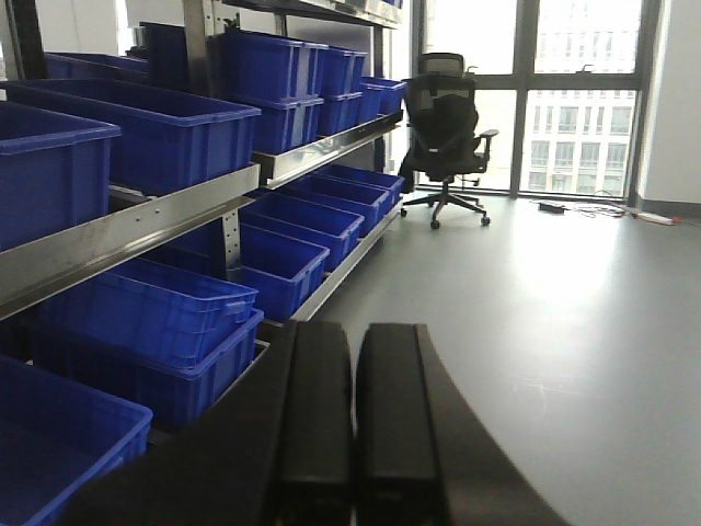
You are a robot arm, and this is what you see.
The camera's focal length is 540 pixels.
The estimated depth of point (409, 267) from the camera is 9.0 ft.
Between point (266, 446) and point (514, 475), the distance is 0.1 ft.
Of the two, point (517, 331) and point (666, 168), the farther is point (666, 168).
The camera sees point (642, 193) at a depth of 12.3 ft.
